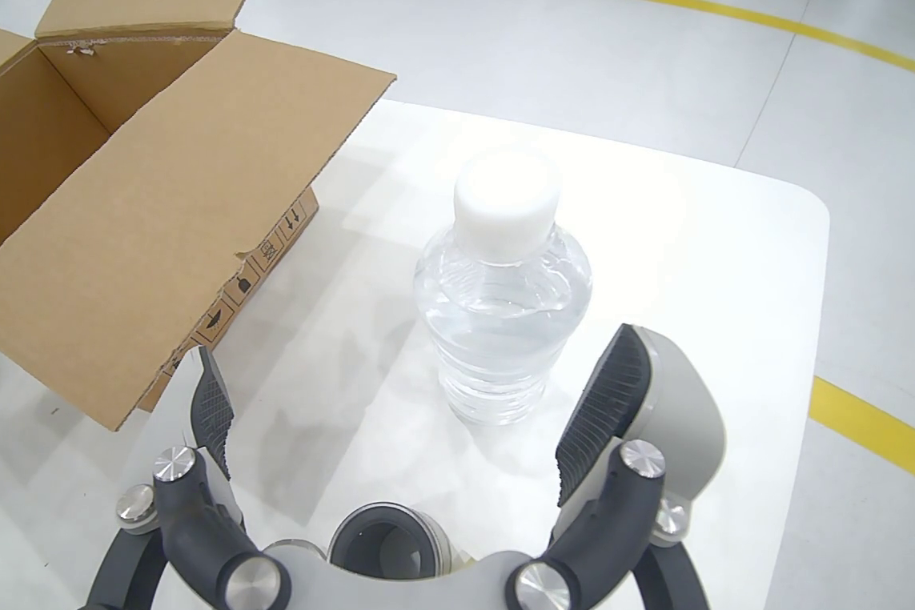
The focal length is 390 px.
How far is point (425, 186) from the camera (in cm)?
36.9
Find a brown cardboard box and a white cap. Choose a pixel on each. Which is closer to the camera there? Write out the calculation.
Brown cardboard box: at (101, 185), depth: about 19.2 cm
White cap: at (507, 190), depth: about 10.5 cm
Compare the depths: 10.5 < 19.2
Answer: white cap
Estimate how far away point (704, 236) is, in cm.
29.0
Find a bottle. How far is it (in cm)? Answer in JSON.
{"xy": [503, 284], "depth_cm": 12.4}
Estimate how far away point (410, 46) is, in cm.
173.6
